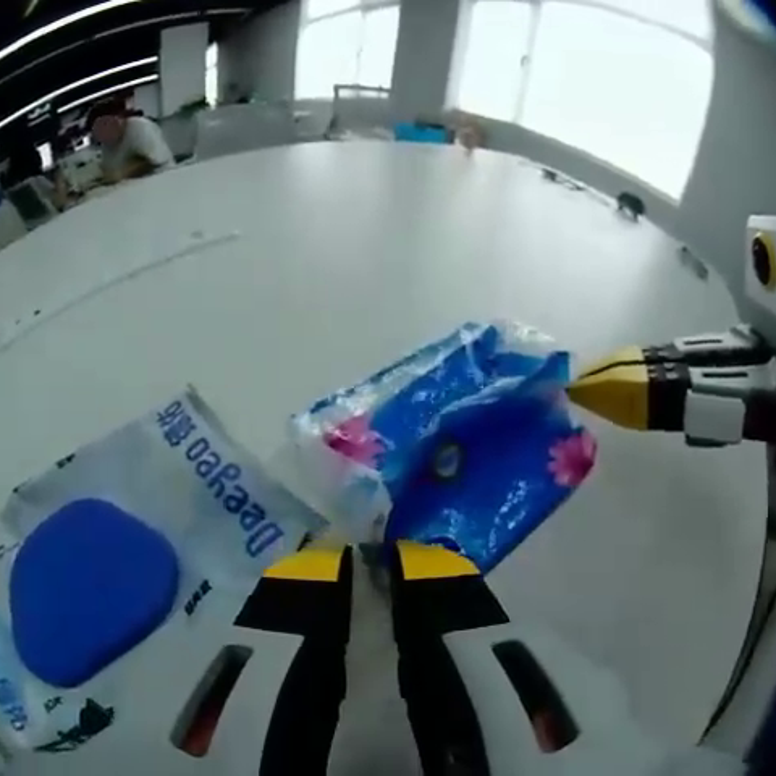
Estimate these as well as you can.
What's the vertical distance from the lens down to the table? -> 14.0 cm.
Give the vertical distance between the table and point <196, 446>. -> 1.8 cm.
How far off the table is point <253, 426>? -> 0.0 cm.
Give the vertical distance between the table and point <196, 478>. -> 1.6 cm.
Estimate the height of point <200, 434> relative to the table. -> 1.9 cm.
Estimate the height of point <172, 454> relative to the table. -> 1.6 cm.
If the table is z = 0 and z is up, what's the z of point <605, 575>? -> 0.0 cm.
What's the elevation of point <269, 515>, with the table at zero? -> 1.7 cm.
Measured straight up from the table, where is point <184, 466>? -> 1.6 cm.
